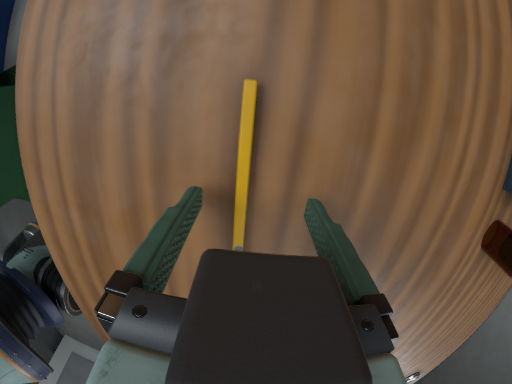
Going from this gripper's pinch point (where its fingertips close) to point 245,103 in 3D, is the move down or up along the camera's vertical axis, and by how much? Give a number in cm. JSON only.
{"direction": "up", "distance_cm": 7.0}

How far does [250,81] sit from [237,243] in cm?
13.4

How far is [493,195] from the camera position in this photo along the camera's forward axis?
18.5 centimetres

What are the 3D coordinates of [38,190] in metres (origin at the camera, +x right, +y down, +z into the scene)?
(-0.279, -0.002, 0.184)

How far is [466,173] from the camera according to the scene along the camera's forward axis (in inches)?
6.84

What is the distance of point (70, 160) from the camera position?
0.558ft

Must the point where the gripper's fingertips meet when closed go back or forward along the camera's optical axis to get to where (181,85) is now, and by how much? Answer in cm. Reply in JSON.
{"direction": "back", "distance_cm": 2.0}

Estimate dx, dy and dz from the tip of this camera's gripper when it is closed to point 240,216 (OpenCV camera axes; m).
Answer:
(-0.012, 0.012, 0.013)

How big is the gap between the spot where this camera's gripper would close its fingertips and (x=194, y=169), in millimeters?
57

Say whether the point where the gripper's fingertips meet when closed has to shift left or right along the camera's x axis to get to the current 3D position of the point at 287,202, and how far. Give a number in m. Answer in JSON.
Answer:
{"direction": "right", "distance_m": 0.028}

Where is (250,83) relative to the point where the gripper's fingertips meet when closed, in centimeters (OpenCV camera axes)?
(-0.3, -8.4, -2.8)

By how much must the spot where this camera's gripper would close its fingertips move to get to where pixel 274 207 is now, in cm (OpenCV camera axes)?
(1.7, 0.5, 2.1)

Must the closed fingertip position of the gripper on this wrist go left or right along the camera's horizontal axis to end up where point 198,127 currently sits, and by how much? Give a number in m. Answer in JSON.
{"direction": "left", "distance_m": 0.043}

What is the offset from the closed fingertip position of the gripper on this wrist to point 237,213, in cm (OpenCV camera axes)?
(-1.4, 1.0, 1.2)

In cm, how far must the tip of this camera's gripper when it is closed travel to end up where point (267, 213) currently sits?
2.8

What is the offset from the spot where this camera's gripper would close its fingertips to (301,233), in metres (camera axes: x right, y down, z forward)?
(0.044, 0.031, 0.032)

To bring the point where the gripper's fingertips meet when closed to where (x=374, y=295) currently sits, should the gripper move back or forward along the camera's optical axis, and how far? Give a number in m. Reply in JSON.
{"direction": "back", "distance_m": 0.094}

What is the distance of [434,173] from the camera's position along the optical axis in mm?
175
